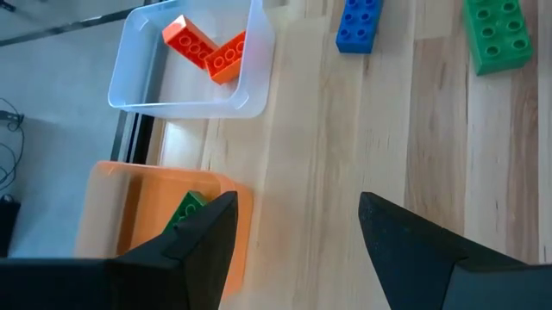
1. Would the orange block at pixel (185, 38) sit on the right once the photo is rotated through 180 degrees?
Yes
2. If the green block at pixel (501, 46) should be pushed toward the blue block at pixel (355, 37), do the fingers go on its right or left side in the camera image?
Right
3. For the orange block at pixel (185, 38) to stay on its side of the gripper but get farther away, must it move left or right in the camera's view?
Left
4. So that the arms' paths don't cross, which object should the right-hand arm in the image handle, the blue block at pixel (355, 37) or the green block at pixel (501, 46)?
The green block
